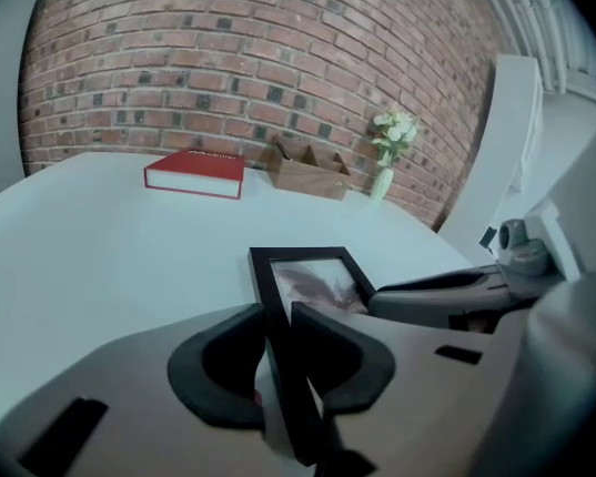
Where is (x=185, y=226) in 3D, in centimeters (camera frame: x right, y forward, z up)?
(-13.2, 17.2, 1.2)

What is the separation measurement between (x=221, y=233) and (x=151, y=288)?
0.099 metres

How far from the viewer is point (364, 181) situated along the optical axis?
2.028 feet

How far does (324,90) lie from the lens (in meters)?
0.387

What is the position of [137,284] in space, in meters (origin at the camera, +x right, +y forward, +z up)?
(-0.127, 0.097, -0.040)

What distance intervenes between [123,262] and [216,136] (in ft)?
1.396

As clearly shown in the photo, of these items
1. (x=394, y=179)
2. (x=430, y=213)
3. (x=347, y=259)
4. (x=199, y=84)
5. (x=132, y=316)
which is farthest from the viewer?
(x=430, y=213)

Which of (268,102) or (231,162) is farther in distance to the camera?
(268,102)

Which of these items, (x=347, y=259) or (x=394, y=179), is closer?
(x=347, y=259)

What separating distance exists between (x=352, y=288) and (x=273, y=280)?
0.248 ft

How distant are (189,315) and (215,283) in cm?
3.6

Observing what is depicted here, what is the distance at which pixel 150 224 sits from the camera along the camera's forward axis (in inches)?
5.95

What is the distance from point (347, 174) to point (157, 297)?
45.2cm

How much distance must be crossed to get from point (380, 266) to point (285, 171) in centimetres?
26.5

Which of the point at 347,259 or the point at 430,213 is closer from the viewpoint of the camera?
the point at 347,259

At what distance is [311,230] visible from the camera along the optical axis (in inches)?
10.27

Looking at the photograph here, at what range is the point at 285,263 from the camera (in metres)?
0.149

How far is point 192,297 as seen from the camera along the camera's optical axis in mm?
113

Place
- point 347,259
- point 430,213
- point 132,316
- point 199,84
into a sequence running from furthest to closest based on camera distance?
point 430,213 → point 199,84 → point 347,259 → point 132,316

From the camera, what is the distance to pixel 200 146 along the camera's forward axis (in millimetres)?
386

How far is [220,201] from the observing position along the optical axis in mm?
245

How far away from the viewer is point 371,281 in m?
0.205

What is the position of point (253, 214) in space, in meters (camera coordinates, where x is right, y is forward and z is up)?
(-0.067, 0.244, 0.036)
